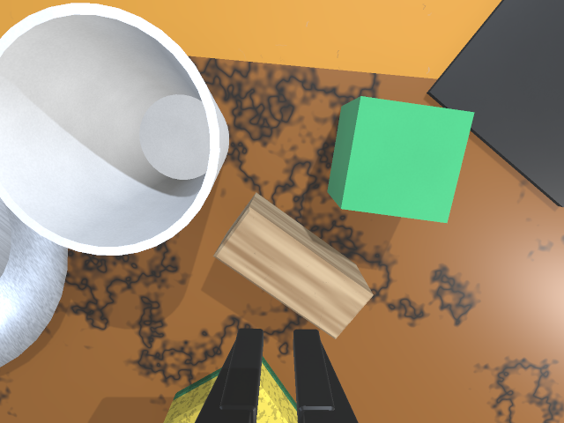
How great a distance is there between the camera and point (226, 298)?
8.50 inches

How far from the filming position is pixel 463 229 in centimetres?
20.6

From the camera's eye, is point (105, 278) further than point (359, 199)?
Yes

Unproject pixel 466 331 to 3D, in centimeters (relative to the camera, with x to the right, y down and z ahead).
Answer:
(11.9, 7.8, 22.0)

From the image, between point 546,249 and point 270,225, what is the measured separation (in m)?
0.17

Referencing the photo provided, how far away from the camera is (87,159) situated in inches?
5.83

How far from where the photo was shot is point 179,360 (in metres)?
0.23

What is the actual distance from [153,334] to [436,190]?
7.46 inches

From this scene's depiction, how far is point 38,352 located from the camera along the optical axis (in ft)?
0.74

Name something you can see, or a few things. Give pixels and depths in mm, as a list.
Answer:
- block [294,266]: 164 mm
- cup [104,129]: 160 mm

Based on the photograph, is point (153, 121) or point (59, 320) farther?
point (59, 320)

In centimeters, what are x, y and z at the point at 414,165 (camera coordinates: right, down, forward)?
(5.8, -2.0, 14.9)

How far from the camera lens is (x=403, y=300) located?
216mm

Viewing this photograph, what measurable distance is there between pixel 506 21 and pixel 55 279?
28.3 cm

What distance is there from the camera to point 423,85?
0.19m

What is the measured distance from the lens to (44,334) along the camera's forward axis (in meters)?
0.22

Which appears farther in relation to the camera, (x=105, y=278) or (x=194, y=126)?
(x=105, y=278)

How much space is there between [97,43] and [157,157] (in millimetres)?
82
